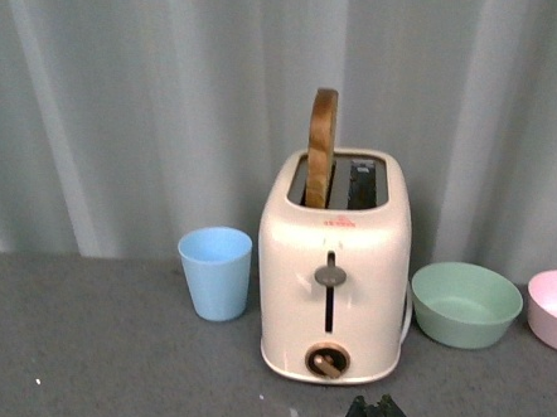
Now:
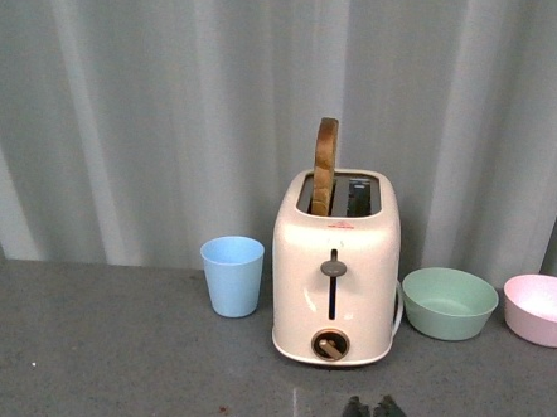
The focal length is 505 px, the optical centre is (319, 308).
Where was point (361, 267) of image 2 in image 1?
[363, 272]
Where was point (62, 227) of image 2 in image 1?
[27, 215]
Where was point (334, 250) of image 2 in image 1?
[331, 252]
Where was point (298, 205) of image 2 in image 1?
[289, 196]
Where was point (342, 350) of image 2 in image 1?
[340, 368]
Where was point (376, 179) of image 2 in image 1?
[382, 161]
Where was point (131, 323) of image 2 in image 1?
[101, 328]
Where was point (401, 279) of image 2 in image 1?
[410, 277]
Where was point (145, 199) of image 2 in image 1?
[118, 184]
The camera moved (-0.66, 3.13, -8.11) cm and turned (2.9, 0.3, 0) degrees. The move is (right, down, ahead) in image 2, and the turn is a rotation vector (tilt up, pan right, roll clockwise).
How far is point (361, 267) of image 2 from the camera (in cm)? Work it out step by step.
In image 1: (363, 272)
Lens distortion: small
Without the rotation = (363, 272) rotated by (-2.9, -0.3, 0) degrees = (360, 298)
Shift in y = 298 - 267 = 31 px
Pixels from centre = 298 - 308 = -10 px
Depth = (focal length × move down - pixels from centre × move ahead) / shift = (505 × 3.13 - (-10) × (-8.11)) / 31 = (1580.65 - 81.1) / 31 = 1499.55 / 31 = 48.4 cm
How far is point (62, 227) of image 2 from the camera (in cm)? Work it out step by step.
In image 1: (27, 215)
Lens distortion: small
Without the rotation = (27, 215) rotated by (-2.9, -0.3, 0) degrees = (26, 241)
Shift in x = 26 - 62 = -36 px
Pixels from centre = 26 - 319 = -293 px
Depth = (focal length × move right - pixels from centre × move ahead) / shift = (505 × (-0.66) - (-293) × (-8.11)) / (-36) = (-333.3 - 2376.23) / (-36) = -2709.53 / (-36) = 75.3 cm
